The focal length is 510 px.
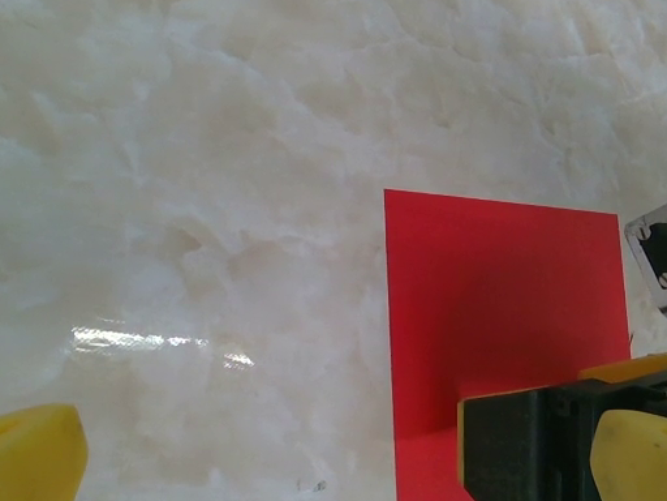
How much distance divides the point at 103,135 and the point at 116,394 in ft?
0.288

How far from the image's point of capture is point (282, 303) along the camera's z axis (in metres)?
0.203

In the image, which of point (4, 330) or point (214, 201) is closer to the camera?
point (4, 330)

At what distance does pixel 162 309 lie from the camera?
0.589 feet

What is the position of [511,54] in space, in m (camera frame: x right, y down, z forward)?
(0.102, -0.113, 0.292)

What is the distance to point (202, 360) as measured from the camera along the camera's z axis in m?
0.185

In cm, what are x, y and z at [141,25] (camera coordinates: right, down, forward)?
(-7.0, -8.2, 18.5)

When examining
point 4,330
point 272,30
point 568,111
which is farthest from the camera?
point 568,111

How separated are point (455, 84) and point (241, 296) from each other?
160 mm

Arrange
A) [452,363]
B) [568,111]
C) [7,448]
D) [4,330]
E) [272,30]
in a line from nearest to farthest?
[7,448] < [4,330] < [272,30] < [452,363] < [568,111]

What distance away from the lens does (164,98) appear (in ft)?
0.613

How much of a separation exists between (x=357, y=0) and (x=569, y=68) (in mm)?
161

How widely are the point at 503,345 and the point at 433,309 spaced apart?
5.1cm

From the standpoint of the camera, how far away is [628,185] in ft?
1.123

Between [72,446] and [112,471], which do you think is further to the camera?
[112,471]

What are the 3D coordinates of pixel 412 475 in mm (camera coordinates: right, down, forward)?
(35, 100, 228)

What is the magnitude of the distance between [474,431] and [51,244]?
6.23 inches

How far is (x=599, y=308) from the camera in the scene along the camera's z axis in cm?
31.1

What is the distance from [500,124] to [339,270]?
13.4cm

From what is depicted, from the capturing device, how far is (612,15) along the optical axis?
0.354 meters

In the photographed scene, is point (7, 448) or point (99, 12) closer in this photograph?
point (7, 448)

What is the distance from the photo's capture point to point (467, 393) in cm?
24.9

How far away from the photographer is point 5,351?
6.10 inches
